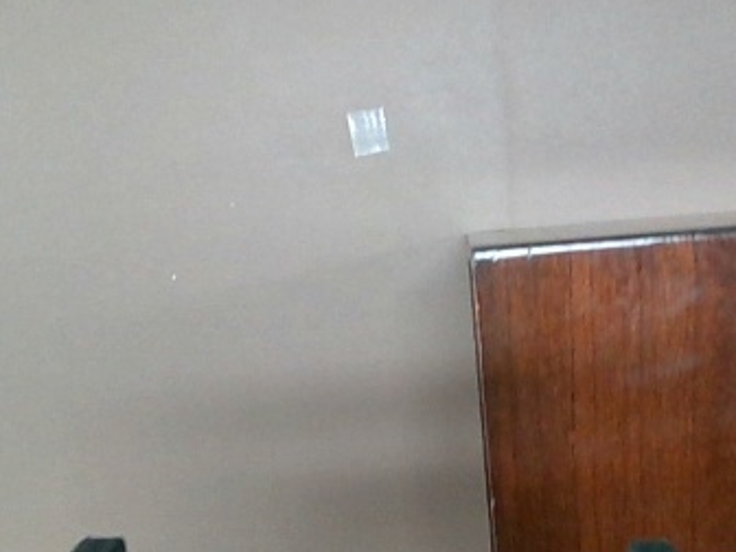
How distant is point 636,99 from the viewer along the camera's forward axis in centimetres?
55.4

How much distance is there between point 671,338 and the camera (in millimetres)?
359

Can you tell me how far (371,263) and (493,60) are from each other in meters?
0.16

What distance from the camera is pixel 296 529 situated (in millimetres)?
597

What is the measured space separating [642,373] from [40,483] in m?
0.44

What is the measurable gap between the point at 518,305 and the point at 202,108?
12.11 inches

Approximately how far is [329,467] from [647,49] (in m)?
0.36

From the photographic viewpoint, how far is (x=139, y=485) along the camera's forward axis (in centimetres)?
60.6

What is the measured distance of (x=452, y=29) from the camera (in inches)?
22.12

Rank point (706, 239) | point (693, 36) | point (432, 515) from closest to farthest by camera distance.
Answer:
point (706, 239)
point (693, 36)
point (432, 515)

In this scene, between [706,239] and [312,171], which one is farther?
[312,171]

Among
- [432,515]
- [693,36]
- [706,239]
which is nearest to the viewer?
[706,239]

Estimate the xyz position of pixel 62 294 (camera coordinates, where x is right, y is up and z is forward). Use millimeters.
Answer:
(-210, -12, 601)

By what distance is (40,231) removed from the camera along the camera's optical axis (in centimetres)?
59.9

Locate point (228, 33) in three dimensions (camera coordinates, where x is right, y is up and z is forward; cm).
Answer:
(-9.3, 16.4, 57.6)

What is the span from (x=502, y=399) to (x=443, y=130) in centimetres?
25.1

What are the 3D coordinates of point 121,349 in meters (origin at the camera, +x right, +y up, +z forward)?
(-0.169, -0.050, 0.600)

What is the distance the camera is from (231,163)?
58.3cm

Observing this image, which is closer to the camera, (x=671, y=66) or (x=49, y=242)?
(x=671, y=66)

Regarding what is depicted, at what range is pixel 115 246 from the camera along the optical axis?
595 mm

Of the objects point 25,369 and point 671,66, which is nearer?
point 671,66

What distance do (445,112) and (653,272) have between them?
0.25 m

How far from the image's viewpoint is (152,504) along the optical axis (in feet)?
1.99
